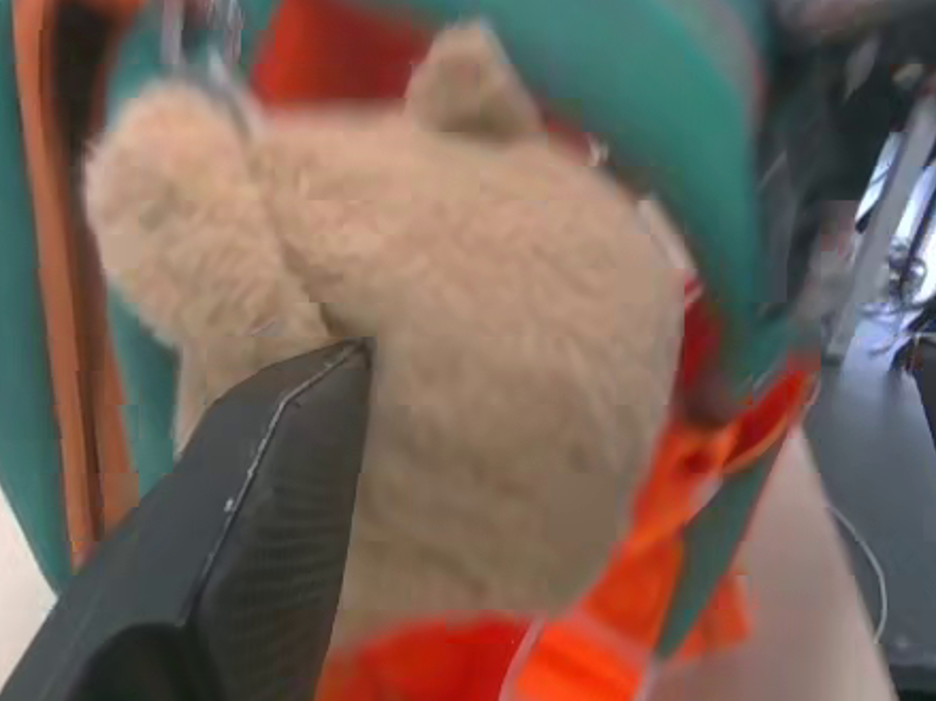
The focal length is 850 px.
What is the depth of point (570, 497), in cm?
10.5
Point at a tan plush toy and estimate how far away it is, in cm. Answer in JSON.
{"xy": [427, 226], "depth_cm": 10.1}
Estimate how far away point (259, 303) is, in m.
0.09
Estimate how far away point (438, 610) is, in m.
0.11
